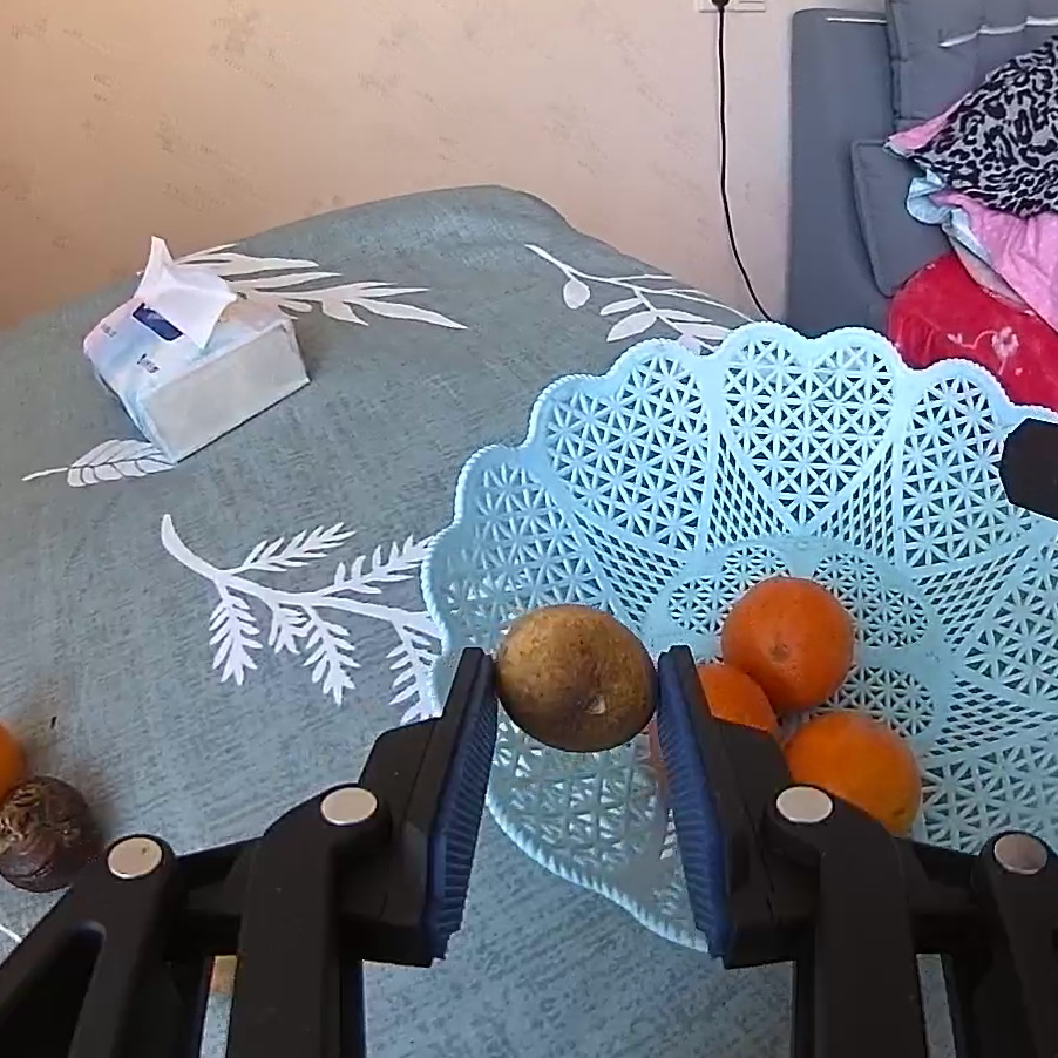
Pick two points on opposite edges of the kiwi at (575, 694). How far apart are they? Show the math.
True size ≈ 2.5 cm
Opposite edges: (571, 604), (579, 752)
Size in the image = √((579 − 571)² + (752 − 604)²) = 148 px
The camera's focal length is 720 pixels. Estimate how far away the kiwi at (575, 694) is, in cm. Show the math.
Distance = focal length × true size / size in the image = 720 × 2.5 / 148 = 12.2 cm
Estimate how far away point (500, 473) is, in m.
0.227
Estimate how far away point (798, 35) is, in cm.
125.9
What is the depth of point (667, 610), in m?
0.240
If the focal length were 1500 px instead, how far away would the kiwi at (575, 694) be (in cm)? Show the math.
Distance = focal length × true size / size in the image = 1500 × 2.5 / 148 = 25.3 cm
